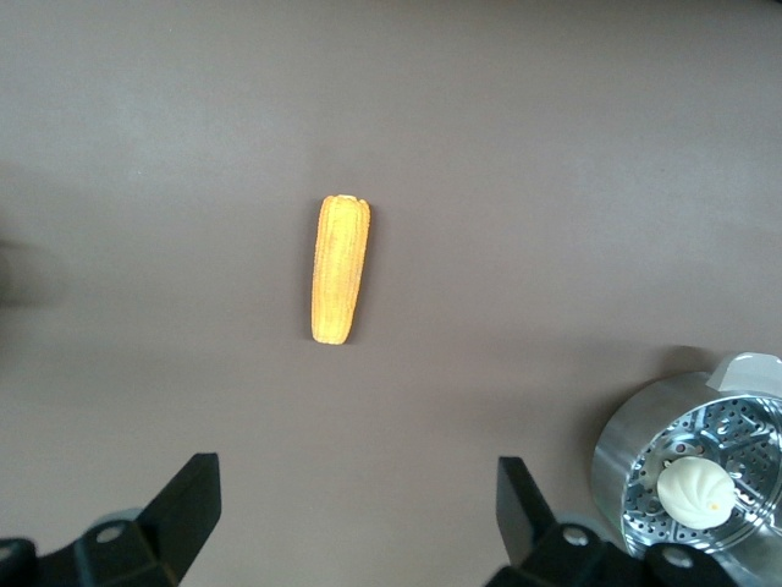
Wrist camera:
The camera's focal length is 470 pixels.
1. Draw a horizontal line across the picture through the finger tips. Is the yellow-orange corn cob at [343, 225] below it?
No.
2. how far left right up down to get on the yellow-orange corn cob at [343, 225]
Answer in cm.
Left 4 centimetres, up 9 centimetres.
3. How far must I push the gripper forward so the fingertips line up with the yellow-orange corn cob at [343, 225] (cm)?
Approximately 32 centimetres.
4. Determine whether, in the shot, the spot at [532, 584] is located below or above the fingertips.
Below.
